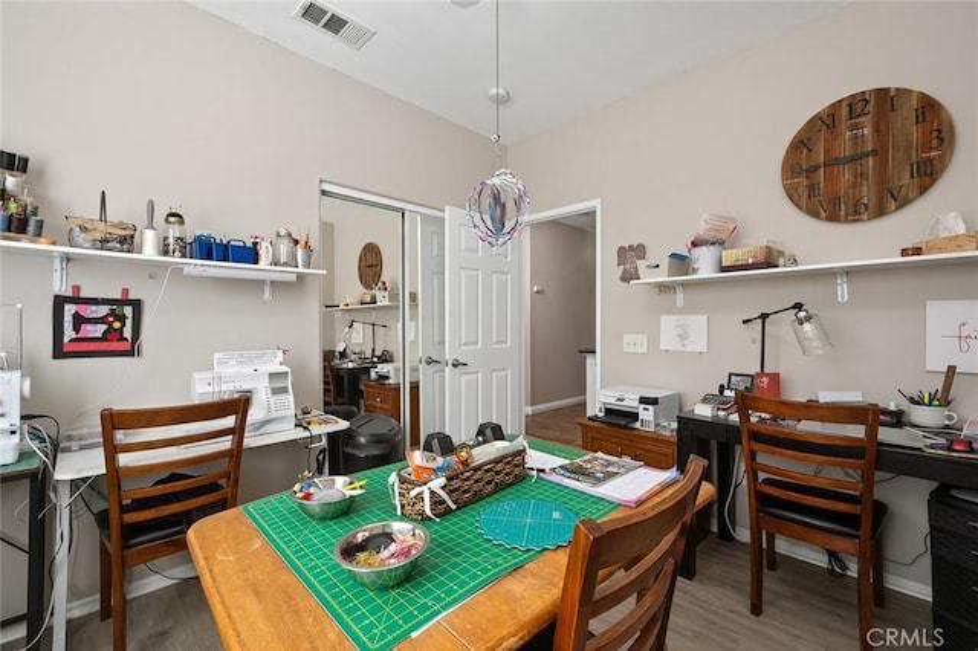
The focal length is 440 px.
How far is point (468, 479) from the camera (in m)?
1.150
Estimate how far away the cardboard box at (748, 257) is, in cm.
226.8
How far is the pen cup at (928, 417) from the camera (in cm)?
188.0
